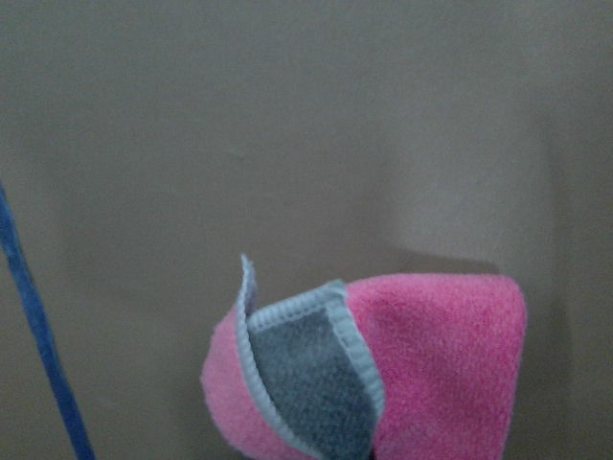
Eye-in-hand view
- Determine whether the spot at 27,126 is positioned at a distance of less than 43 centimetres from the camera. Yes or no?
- yes
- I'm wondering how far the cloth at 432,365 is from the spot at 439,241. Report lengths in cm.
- roughly 5.0 centimetres
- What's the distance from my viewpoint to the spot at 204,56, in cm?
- roughly 17.1 centimetres
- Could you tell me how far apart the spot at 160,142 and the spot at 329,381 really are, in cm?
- roughly 11.4 centimetres
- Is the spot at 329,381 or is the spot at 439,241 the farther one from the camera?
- the spot at 439,241
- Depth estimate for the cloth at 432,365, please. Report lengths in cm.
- roughly 17.4 centimetres
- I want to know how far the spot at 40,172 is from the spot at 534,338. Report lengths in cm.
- roughly 22.4 centimetres
